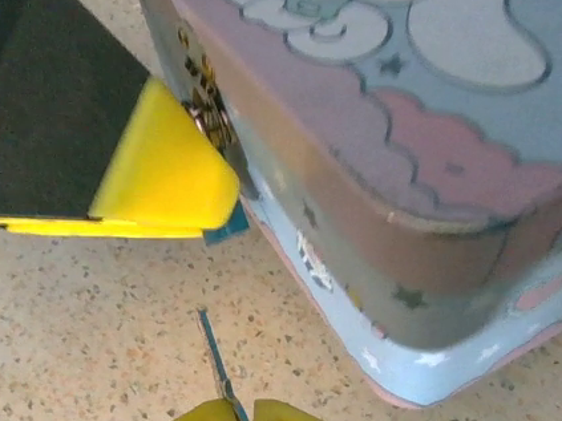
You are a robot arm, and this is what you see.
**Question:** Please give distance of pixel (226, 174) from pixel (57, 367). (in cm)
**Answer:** Close to 12.6 centimetres.

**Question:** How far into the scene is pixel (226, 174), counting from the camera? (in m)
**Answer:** About 0.135 metres from the camera.

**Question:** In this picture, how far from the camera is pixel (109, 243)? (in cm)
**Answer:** About 23.0 centimetres from the camera.

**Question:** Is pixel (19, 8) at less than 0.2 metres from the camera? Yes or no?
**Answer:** yes

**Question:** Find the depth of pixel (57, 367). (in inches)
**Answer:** 8.0 inches from the camera.

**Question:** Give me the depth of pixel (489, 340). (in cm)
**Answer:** It's about 11.5 centimetres away.

